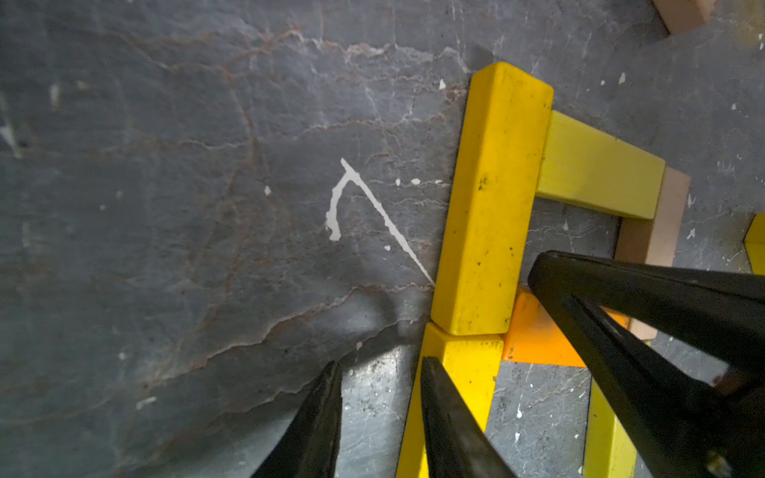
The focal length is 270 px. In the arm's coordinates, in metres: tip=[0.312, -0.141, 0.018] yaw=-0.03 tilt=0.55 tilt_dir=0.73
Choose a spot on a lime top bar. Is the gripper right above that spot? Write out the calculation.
Lime top bar: at (596, 165)
Going straight down, the gripper lands at: (374, 369)
Error right in the image ≈ 0.095 m
Error up in the image ≈ 0.073 m
Image right, in the arm's axes = (cos(yaw), sin(yaw)) = (cos(-0.03), sin(-0.03)) = (1.000, -0.030)
Image up, in the arm's axes = (-sin(yaw), cos(yaw)) = (0.030, 1.000)
Move = error right × image right + error up × image up = 0.095 × (1.000, -0.030) + 0.073 × (0.030, 1.000) = (0.097, 0.070) m
Goal = tip + move = (0.312, -0.141) + (0.097, 0.070) = (0.409, -0.071) m
Length of the move = √(0.097² + 0.070²) = 0.120 m
Lined up (within 0.02 m)? 0.120 ≥ 0.02, so no
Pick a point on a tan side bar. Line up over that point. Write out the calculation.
Tan side bar: at (670, 215)
Going straight down, the gripper lands at: (374, 369)
Error right in the image ≈ 0.165 m
Error up in the image ≈ 0.051 m
Image right, in the arm's axes = (cos(yaw), sin(yaw)) = (cos(-0.03), sin(-0.03)) = (1.000, -0.030)
Image up, in the arm's axes = (-sin(yaw), cos(yaw)) = (0.030, 1.000)
Move = error right × image right + error up × image up = 0.165 × (1.000, -0.030) + 0.051 × (0.030, 1.000) = (0.167, 0.046) m
Goal = tip + move = (0.312, -0.141) + (0.167, 0.046) = (0.479, -0.095) m
Length of the move = √(0.167² + 0.046²) = 0.173 m
Already lined up (within 0.02 m)? 0.173 ≥ 0.02, so no
